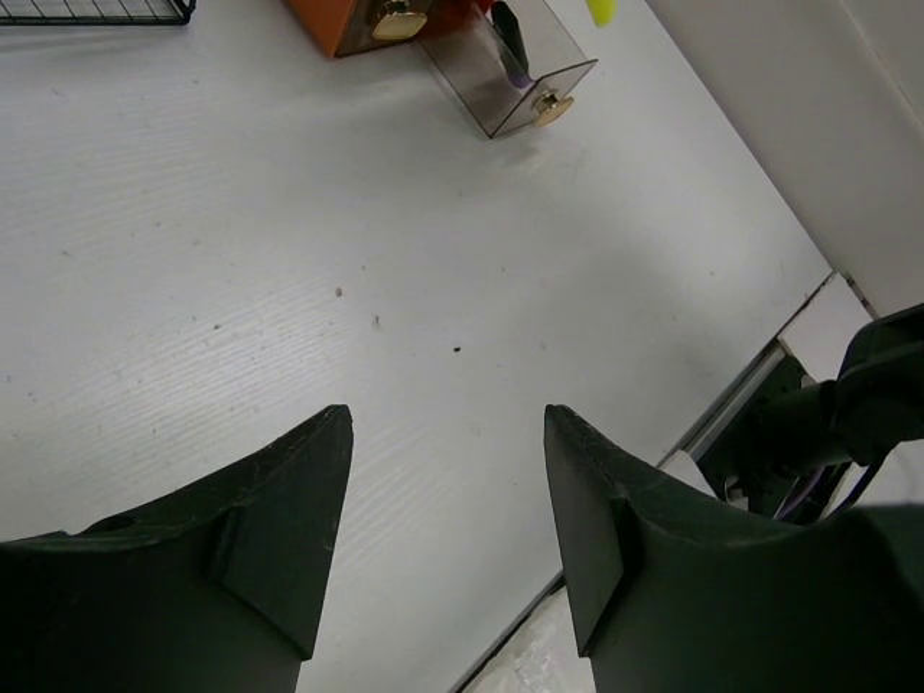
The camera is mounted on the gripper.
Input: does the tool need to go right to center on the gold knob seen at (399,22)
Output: no
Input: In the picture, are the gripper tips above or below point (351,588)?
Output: above
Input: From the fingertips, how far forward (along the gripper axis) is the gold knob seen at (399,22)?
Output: 0.330 meters
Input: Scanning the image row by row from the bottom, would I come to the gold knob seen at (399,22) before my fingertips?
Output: no
